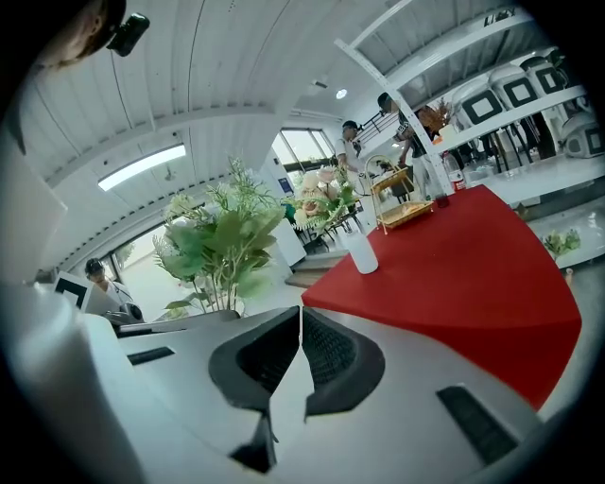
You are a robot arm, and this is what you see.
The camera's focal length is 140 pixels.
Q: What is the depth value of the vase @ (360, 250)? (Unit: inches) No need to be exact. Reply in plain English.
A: The z-distance from the camera to the vase @ (360, 250) is 14 inches.
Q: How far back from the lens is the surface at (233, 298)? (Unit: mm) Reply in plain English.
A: The surface at (233, 298) lies at roughly 139 millimeters from the camera.
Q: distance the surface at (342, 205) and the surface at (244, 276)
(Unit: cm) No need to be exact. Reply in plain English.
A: The direct distance between the surface at (342, 205) and the surface at (244, 276) works out to 25 centimeters.
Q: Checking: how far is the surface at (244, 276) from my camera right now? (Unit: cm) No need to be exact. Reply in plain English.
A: Relative to the camera, the surface at (244, 276) sits at a depth of 15 centimeters.
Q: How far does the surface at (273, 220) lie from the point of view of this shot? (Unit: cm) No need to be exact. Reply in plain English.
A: In camera coordinates, the surface at (273, 220) has a depth of 16 centimeters.
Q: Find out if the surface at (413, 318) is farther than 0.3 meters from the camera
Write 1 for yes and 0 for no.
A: 0
